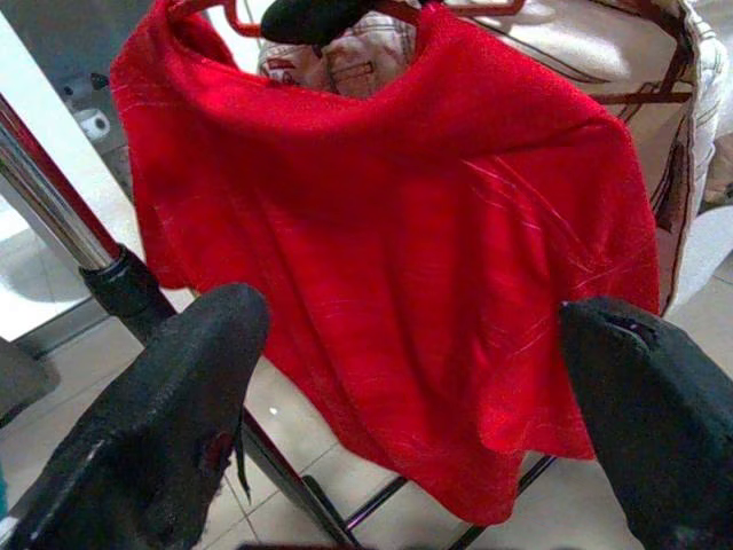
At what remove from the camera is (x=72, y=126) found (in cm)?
64.9

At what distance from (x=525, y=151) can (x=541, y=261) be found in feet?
0.188

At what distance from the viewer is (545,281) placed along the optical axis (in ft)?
0.777

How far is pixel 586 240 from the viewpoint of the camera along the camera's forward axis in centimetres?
21.4

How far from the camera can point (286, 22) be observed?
0.715 ft

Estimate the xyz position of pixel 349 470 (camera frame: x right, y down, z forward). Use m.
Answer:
(-0.043, 0.360, 0.862)

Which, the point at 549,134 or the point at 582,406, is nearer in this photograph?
the point at 582,406

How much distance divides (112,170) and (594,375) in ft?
2.580

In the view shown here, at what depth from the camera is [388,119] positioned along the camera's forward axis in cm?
20.2

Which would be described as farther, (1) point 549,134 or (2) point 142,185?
(2) point 142,185

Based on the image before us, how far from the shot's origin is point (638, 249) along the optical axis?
0.684 ft

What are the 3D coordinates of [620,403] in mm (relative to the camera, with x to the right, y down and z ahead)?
(42, 22, 78)

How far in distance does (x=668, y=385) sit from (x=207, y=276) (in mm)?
366

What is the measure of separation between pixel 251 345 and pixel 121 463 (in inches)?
1.37

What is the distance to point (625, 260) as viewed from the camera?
21.3 centimetres

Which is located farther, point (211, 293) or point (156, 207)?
point (156, 207)

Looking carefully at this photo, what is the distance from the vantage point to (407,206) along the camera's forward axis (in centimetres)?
26.1

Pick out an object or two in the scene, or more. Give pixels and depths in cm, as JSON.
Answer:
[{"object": "shirt", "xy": [391, 242], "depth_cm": 29.0}]
